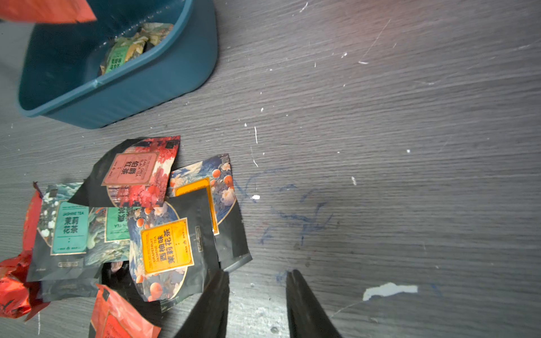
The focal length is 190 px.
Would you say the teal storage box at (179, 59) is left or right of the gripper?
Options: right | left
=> left
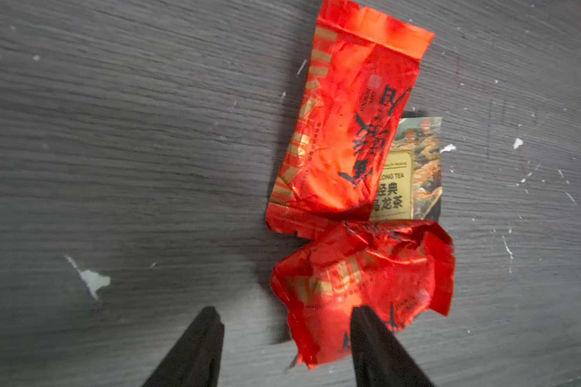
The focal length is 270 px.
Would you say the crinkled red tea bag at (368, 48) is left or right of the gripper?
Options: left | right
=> right
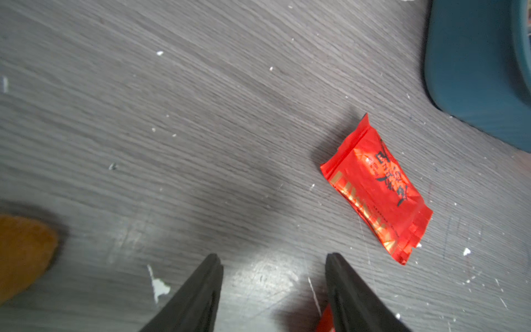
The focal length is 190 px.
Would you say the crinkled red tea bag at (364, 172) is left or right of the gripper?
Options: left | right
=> right
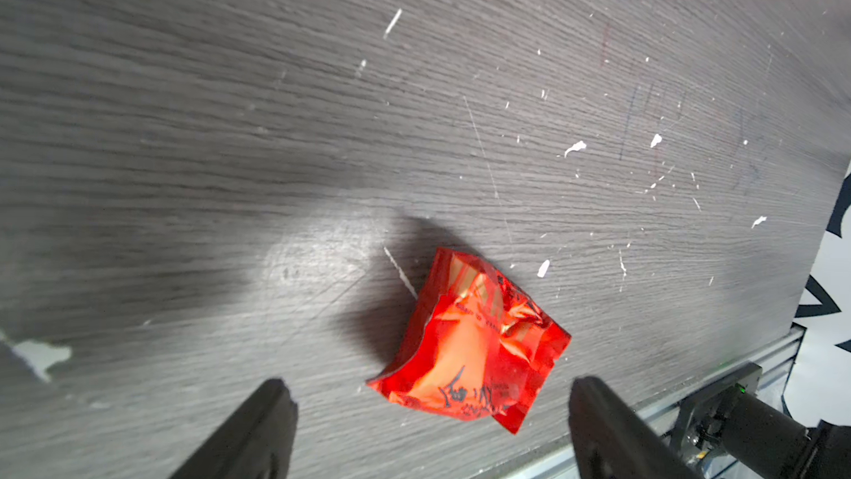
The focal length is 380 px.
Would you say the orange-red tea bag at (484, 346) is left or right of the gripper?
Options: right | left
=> right
